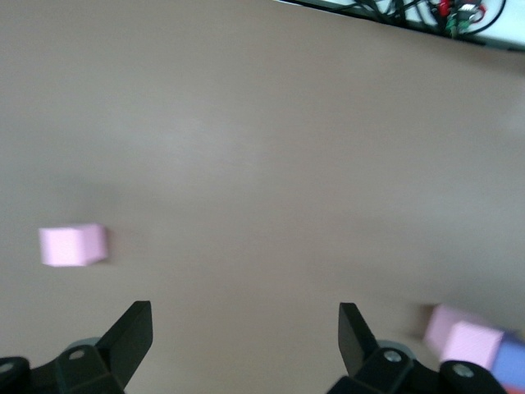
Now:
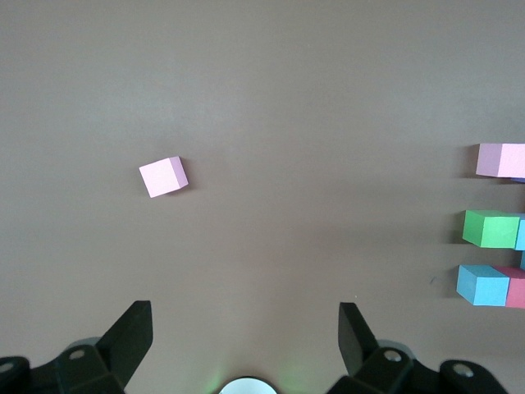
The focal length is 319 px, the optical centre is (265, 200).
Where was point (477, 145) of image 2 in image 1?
[435, 304]
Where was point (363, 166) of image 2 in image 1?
[299, 292]
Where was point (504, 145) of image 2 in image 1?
[459, 323]
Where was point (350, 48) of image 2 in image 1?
[311, 160]
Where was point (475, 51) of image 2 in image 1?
[452, 198]
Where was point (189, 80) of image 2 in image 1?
[133, 149]
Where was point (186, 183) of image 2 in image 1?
[100, 257]
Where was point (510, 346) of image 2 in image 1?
out of view
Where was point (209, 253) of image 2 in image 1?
hidden
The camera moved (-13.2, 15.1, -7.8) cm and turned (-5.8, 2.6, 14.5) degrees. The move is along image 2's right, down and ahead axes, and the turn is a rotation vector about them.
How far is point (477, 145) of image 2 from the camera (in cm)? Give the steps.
Same point in image 1: (435, 304)
Lens distortion: small
Without the rotation = (435, 304) rotated by (5.8, -2.6, -14.5) degrees = (429, 226)
Disparity in y = 226 - 145 = 81 px
Pixels from centre = 226 - 200 = 26 px
Depth = (focal length · move down - pixels from centre · move ahead) / disparity = (319 · 15.1 - 26 · (-7.8)) / 81 = (4816.9 - (-202.8)) / 81 = 5019.7 / 81 = 62.0 cm
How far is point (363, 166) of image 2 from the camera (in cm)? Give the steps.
Same point in image 1: (299, 292)
Lens distortion: small
Without the rotation = (299, 292) rotated by (5.8, -2.6, -14.5) degrees = (301, 249)
Disparity in y = 249 - 166 = 83 px
Pixels from centre = 249 - 200 = 49 px
Depth = (focal length · move down - pixels from centre · move ahead) / disparity = (319 · 15.1 - 49 · (-7.8)) / 83 = (4816.9 - (-382.2)) / 83 = 5199.1 / 83 = 62.6 cm
